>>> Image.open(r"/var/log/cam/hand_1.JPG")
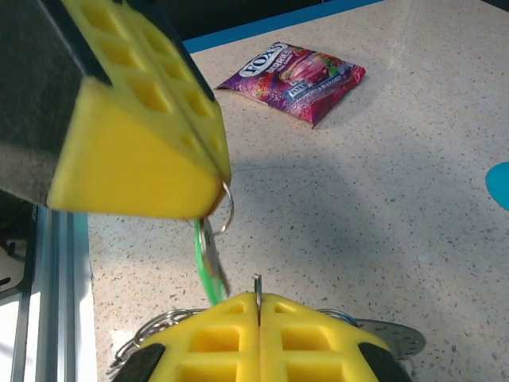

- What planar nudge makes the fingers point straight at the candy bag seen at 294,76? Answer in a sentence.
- Move 1.9 inches right and 1.2 inches up.
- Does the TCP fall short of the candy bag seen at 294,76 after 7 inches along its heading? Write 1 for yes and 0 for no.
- 1
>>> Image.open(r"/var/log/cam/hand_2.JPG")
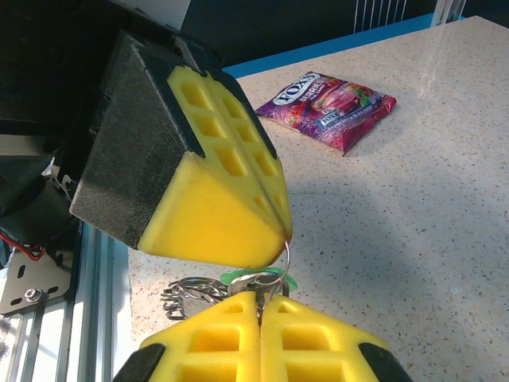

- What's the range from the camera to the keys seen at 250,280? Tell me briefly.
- Looks like 3.8 inches.
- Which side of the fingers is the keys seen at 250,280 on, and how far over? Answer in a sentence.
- It comes to 0.1 inches left.
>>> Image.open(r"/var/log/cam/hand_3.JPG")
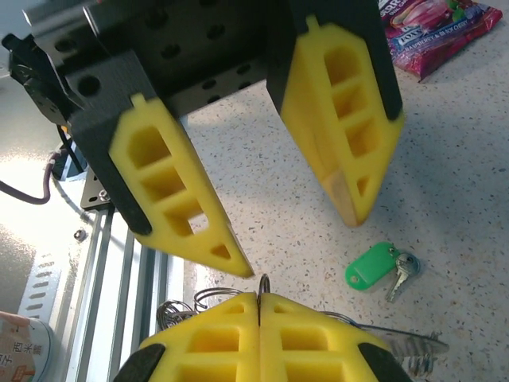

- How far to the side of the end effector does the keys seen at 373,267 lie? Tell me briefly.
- 3.6 inches right or so.
